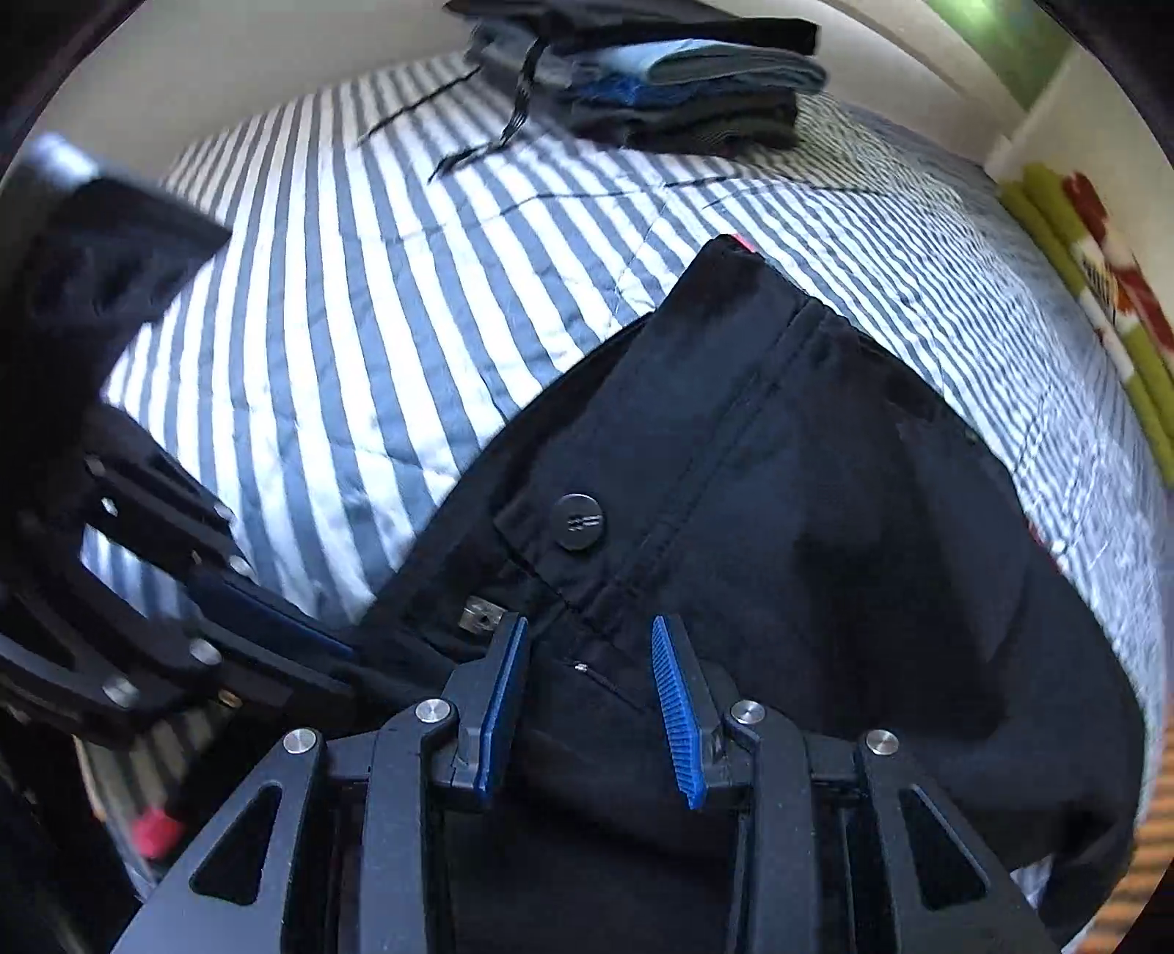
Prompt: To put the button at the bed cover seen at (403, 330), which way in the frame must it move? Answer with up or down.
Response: up

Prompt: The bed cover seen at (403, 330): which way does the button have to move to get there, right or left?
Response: left

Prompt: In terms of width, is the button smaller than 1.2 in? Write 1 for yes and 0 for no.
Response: 1

